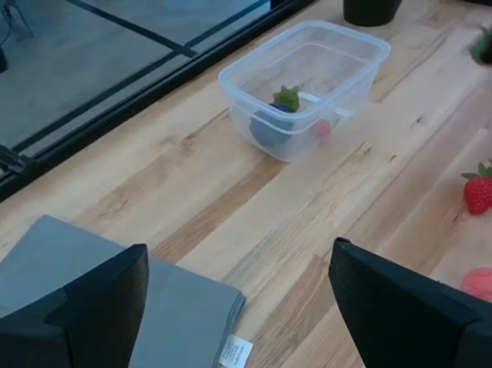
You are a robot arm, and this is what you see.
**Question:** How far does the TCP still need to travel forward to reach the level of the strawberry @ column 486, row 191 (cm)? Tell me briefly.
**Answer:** 20.6 centimeters more.

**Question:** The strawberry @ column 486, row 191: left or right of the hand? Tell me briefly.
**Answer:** My answer: right.

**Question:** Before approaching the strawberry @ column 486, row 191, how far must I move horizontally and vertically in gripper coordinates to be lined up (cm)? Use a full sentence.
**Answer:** The gripper should go 25.1 centimeters to the right and 4.9 centimeters down.

